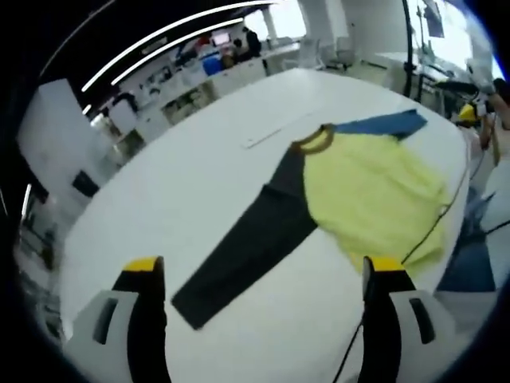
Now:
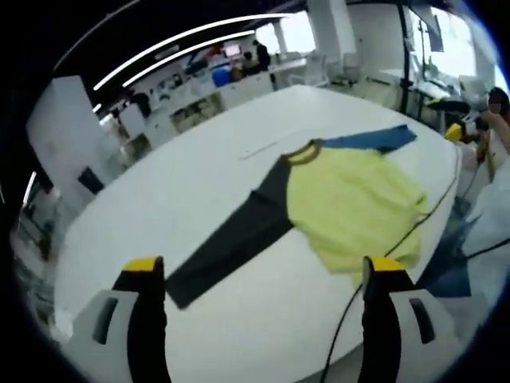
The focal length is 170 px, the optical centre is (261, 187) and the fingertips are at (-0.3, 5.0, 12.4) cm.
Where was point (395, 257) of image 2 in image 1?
[422, 253]
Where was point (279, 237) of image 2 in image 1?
[303, 238]
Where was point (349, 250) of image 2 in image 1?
[379, 248]
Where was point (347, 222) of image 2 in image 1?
[373, 216]
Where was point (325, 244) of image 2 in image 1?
[354, 243]
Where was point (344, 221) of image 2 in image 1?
[371, 216]
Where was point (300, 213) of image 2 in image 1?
[321, 209]
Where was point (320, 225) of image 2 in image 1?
[345, 221]
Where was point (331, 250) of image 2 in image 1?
[360, 249]
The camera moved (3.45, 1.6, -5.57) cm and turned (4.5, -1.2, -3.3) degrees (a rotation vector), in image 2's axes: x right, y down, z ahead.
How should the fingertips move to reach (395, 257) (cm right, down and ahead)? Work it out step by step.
Match in image 1: (422, 253)
Lens distortion: too large to triangulate
Depth by eye ≈ 21.2 cm
Right of the camera ≈ 23.8 cm
Down from the camera ≈ 12.5 cm
From the fingertips = (right, down, depth) − fingertips = (23.8, 12.5, 21.2) − (-0.3, 5.0, 12.4) = (24.1, 7.5, 8.8) cm
Between the fingers? no
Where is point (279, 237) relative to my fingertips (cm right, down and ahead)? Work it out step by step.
Match in image 1: (303, 238)
Lens distortion: too large to triangulate
Depth by eye ≈ 32.6 cm
Right of the camera ≈ 3.4 cm
Down from the camera ≈ 10.0 cm
From the fingertips = (right, down, depth) − fingertips = (3.4, 10.0, 32.6) − (-0.3, 5.0, 12.4) = (3.7, 5.0, 20.2) cm
Between the fingers? no
